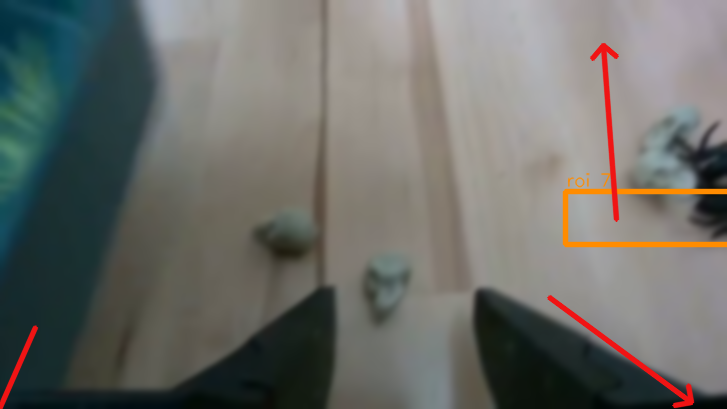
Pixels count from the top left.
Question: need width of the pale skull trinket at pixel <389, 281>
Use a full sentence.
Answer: The pale skull trinket at pixel <389, 281> is approximately 0.012 metres in width.

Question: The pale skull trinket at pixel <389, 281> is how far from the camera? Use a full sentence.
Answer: From the lens, the pale skull trinket at pixel <389, 281> is about 0.118 metres away.

